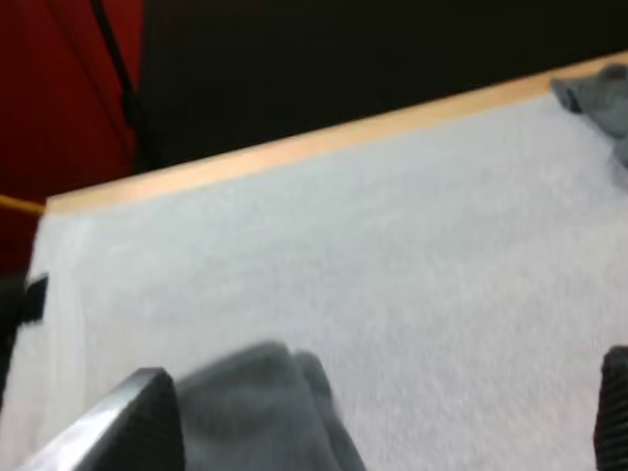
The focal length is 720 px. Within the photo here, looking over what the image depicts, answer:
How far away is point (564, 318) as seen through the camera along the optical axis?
0.568 meters

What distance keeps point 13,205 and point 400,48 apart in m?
0.733

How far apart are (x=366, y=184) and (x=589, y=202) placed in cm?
22.6

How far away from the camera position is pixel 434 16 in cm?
134.8

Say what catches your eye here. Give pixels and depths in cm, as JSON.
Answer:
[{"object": "folded towel", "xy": [268, 427], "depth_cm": 50.5}]

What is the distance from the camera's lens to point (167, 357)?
0.621 metres

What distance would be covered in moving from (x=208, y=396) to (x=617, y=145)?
0.477m

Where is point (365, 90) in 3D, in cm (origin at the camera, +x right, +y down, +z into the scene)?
(10.1, -28.2, 140.9)

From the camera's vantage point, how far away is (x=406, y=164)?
0.788m

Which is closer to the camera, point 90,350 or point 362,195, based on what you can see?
point 90,350

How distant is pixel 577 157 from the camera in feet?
2.422

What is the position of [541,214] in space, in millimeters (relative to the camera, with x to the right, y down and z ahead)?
(215, -20, 676)

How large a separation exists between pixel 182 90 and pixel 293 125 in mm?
222

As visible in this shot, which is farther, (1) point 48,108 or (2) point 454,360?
(1) point 48,108

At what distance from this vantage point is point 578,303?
0.577 meters

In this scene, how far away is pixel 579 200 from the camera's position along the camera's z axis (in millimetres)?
682

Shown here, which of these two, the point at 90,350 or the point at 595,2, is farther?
the point at 595,2

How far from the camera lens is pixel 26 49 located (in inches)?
47.65
